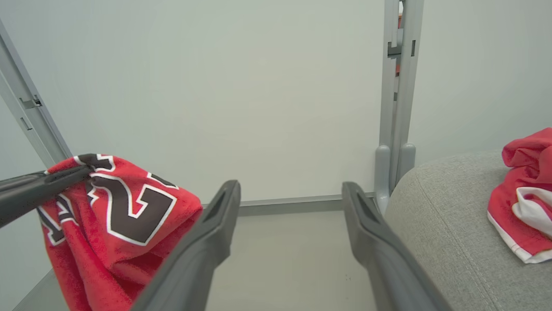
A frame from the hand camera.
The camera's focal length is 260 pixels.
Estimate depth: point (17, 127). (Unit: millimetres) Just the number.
611
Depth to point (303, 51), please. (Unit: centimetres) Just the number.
59.8
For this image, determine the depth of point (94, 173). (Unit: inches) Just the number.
7.3
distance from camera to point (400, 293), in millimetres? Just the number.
60
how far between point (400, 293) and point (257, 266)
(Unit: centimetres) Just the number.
66.1
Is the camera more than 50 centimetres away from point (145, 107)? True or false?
true
